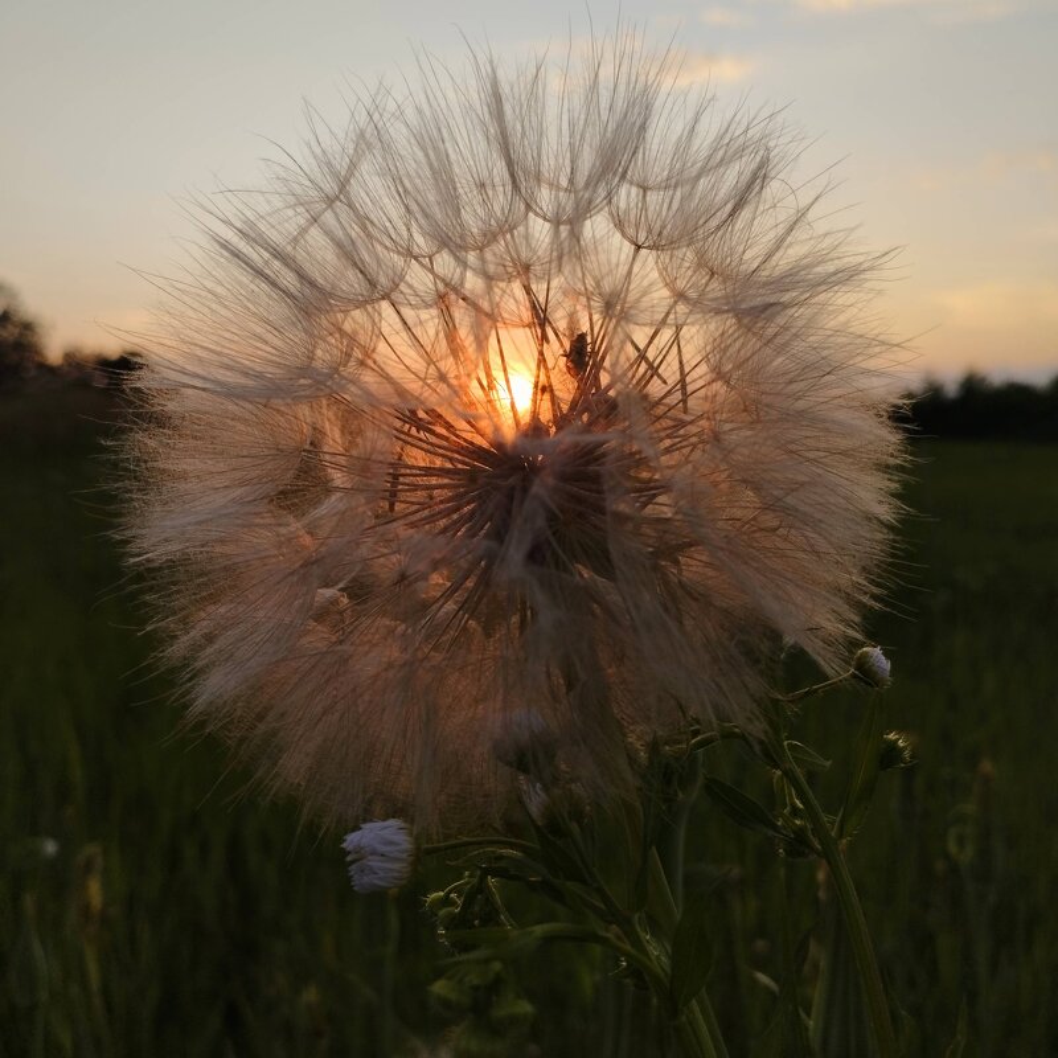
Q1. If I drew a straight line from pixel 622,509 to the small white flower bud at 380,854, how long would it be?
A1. approx. 5.7 cm

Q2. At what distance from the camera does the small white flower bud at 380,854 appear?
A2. approx. 24.8 cm

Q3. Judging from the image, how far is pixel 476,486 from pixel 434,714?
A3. approx. 3.5 cm

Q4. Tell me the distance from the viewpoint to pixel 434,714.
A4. approx. 26.0 cm

